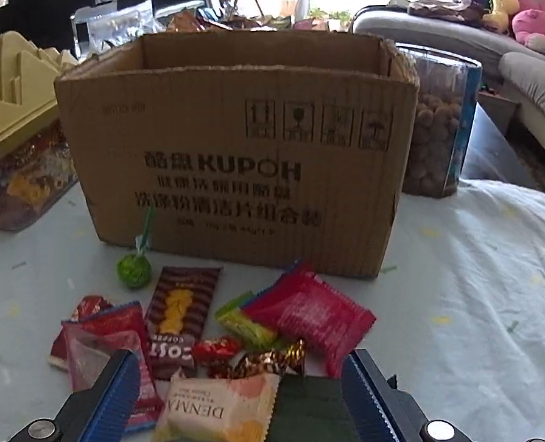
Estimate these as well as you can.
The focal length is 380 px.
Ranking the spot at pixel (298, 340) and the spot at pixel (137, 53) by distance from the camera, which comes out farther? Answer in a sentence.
It's the spot at pixel (137, 53).
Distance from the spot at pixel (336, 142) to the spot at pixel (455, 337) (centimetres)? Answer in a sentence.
They're about 15.4 centimetres apart.
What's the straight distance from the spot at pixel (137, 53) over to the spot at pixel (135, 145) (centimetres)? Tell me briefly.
About 14.9 centimetres, straight-line.
